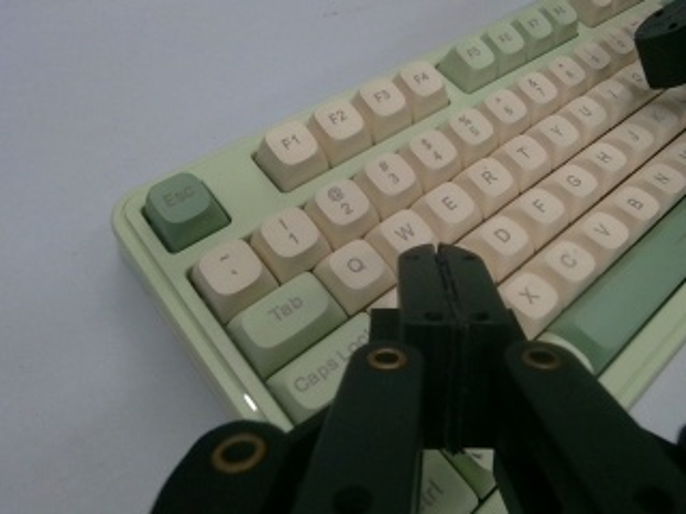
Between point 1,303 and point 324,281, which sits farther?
point 1,303

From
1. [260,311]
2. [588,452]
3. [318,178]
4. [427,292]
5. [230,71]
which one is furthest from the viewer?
[230,71]

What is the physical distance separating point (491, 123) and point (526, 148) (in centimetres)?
1.6

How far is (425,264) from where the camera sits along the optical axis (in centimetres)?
8.6

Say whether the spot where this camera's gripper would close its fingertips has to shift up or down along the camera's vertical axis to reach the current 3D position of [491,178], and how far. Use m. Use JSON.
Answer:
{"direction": "up", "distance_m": 0.034}

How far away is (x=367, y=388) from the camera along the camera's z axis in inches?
2.38

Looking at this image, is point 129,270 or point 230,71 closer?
point 129,270

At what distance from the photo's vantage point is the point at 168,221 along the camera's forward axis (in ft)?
0.439

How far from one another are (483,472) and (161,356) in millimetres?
102

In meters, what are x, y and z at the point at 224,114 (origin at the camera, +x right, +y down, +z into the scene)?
(-0.053, -0.064, 0.214)

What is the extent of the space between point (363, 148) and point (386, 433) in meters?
0.123

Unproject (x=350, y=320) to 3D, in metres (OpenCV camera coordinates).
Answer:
(0.002, 0.017, 0.127)

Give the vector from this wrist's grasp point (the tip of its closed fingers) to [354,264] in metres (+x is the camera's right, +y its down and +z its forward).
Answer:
(-0.017, -0.005, 0.021)

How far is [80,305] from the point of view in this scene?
0.162m

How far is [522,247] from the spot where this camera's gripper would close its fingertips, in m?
0.045

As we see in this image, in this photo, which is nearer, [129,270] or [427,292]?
[427,292]

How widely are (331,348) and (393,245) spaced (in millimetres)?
36

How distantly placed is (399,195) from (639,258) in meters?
0.078

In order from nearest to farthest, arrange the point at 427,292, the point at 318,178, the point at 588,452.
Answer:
the point at 588,452 → the point at 427,292 → the point at 318,178

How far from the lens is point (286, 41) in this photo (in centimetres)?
24.6

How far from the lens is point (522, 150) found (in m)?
0.159

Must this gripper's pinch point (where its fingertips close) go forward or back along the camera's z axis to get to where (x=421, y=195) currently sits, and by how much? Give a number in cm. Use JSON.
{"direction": "forward", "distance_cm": 4.0}

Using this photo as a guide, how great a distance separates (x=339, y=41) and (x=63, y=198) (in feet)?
0.495

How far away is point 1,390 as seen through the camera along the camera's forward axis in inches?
5.77

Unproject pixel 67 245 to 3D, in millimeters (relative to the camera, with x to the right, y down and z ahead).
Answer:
(-98, -4, 175)

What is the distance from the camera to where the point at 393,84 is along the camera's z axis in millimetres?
166

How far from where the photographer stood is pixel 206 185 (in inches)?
5.96
